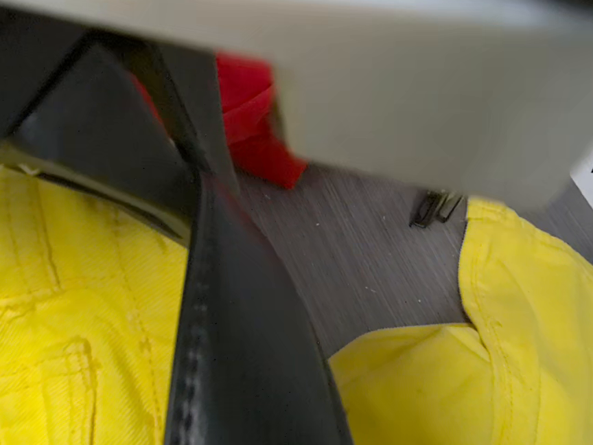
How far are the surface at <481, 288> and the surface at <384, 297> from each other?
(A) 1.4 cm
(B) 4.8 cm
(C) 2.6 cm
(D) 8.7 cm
(D)
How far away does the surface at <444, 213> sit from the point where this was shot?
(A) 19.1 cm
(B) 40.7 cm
(B)
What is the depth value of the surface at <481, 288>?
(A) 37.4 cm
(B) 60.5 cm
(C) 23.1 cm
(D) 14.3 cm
(A)
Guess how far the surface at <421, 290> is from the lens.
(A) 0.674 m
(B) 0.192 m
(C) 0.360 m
(C)
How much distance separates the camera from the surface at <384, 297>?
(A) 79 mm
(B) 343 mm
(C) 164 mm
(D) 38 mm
(B)
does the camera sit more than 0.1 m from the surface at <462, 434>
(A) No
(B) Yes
(B)
